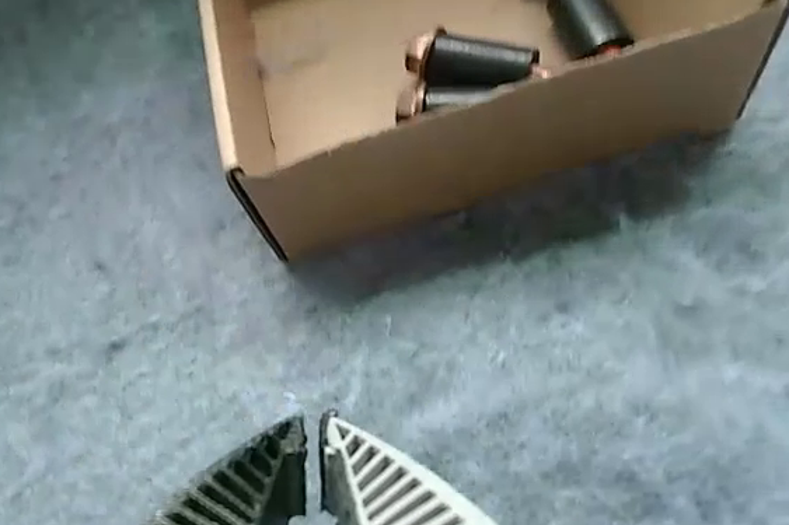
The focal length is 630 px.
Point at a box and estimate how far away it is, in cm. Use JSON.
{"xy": [481, 147], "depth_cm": 18.1}
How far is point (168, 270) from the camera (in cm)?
22.7
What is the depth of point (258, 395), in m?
0.196
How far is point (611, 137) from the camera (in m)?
0.188
